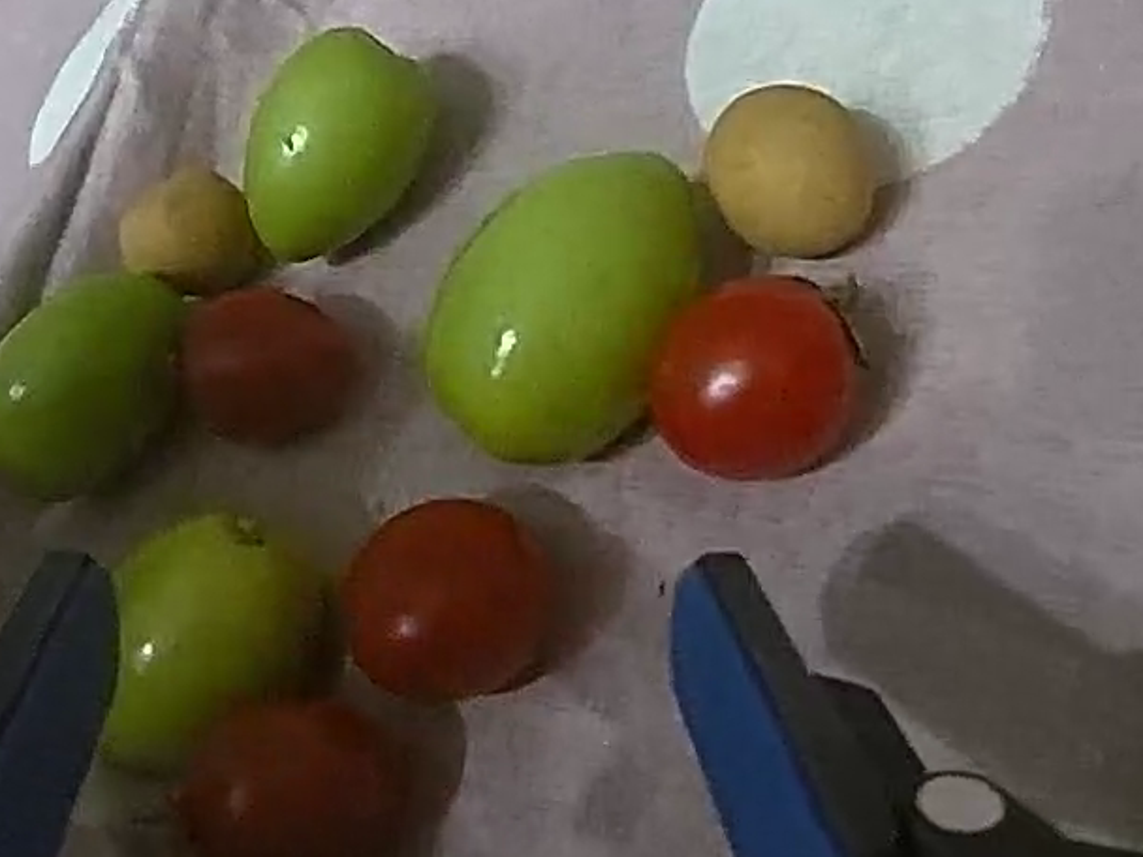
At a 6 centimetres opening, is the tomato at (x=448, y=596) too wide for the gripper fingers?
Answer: nope
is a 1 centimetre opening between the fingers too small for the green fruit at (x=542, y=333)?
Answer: yep
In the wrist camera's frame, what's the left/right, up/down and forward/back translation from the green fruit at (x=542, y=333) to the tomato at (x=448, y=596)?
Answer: left by 1.3 centimetres, then down by 3.5 centimetres, then back by 0.7 centimetres
